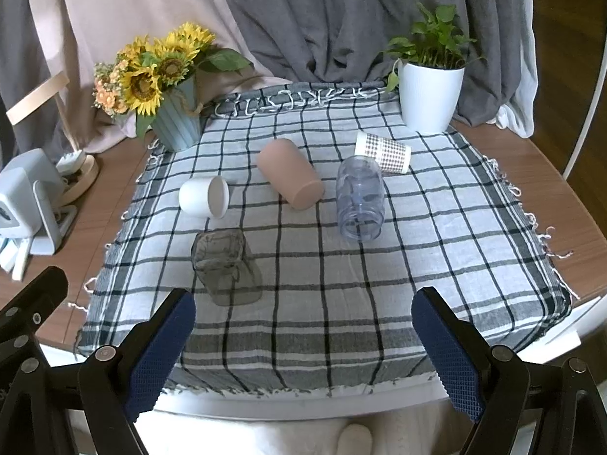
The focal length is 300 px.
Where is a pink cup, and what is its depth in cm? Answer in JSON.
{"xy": [290, 172], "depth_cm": 45.6}
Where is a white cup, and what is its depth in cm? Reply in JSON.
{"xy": [203, 196], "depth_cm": 44.0}
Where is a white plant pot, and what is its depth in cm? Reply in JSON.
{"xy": [430, 92], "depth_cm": 51.8}
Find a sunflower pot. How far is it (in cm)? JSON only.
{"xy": [170, 97], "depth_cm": 54.1}
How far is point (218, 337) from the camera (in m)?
0.338
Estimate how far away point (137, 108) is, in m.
0.489
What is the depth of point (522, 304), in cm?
30.7
